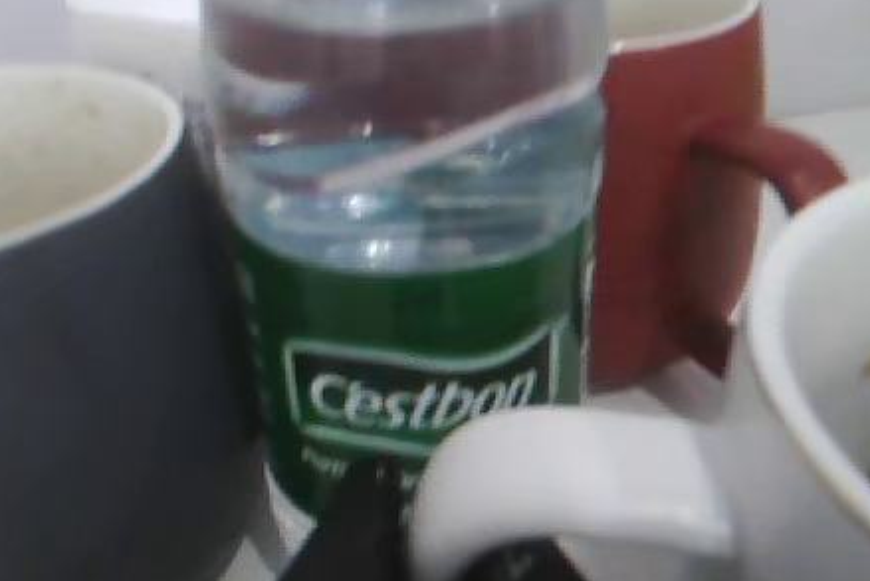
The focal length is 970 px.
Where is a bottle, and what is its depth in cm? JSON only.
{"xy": [407, 10], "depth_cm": 12.1}
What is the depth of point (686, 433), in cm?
9.3
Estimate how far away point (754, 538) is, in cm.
8.3
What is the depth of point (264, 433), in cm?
16.5
